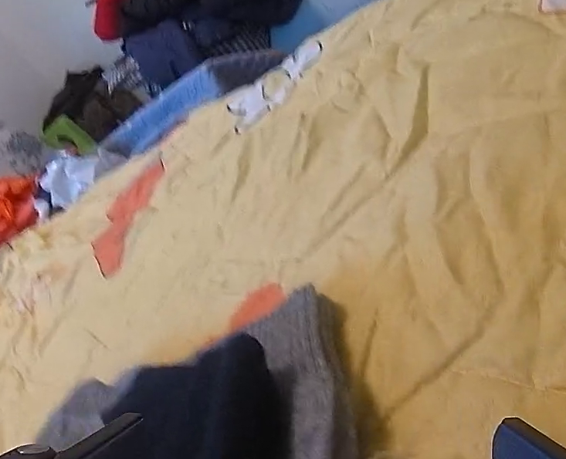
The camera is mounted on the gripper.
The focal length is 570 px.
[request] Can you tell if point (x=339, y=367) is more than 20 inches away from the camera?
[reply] No.
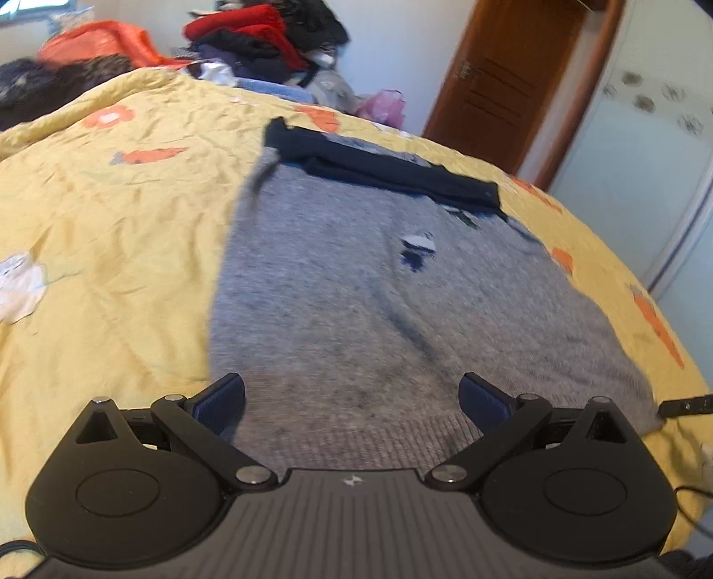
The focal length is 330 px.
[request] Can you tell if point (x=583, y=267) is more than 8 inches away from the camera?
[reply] Yes.
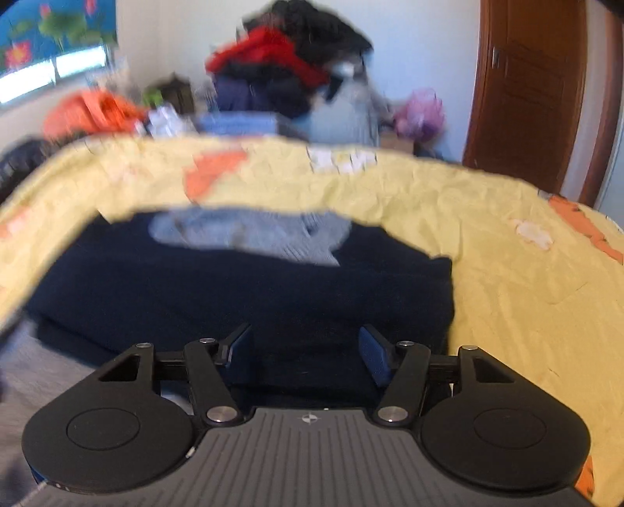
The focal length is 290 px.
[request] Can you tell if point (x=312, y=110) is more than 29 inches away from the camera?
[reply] Yes.
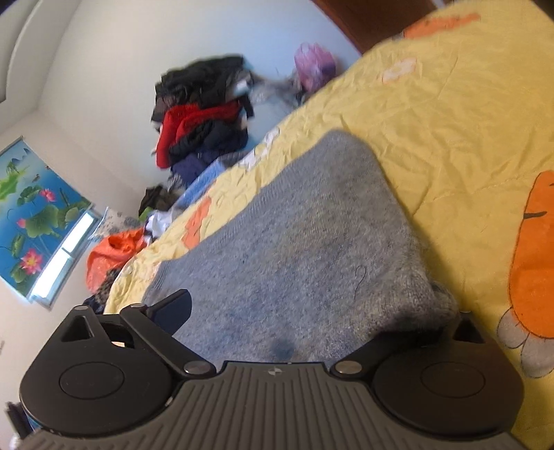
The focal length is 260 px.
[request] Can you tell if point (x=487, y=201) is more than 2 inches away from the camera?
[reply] Yes.
